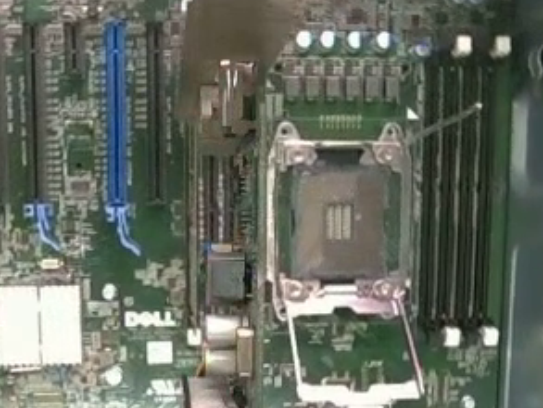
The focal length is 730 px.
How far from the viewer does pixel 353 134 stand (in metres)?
0.40

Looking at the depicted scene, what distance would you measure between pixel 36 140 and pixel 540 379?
11.03 inches

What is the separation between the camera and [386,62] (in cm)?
39.9

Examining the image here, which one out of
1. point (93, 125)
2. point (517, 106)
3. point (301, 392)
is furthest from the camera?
point (517, 106)

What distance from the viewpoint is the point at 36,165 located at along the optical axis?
36.7 cm

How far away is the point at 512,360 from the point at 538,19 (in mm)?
173

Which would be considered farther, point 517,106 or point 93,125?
point 517,106

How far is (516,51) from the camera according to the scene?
0.41 metres

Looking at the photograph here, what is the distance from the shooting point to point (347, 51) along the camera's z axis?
39.5cm

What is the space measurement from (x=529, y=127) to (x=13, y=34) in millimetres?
266

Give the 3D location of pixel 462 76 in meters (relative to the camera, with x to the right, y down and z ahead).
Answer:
(0.097, -0.064, 0.403)

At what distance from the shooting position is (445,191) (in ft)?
1.32

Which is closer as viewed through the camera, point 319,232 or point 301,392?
point 301,392

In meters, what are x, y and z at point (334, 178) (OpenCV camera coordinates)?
(0.032, -0.012, 0.393)

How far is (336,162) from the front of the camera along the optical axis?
393mm

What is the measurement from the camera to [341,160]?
1.292 ft

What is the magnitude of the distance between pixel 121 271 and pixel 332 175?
121 millimetres

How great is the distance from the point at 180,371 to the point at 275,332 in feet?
0.18

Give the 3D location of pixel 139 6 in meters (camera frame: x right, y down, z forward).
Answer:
(-0.067, -0.099, 0.380)

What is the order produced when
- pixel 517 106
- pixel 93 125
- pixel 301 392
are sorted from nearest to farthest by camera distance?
pixel 301 392, pixel 93 125, pixel 517 106

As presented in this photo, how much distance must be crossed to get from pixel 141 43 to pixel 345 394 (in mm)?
202

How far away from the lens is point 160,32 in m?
0.38
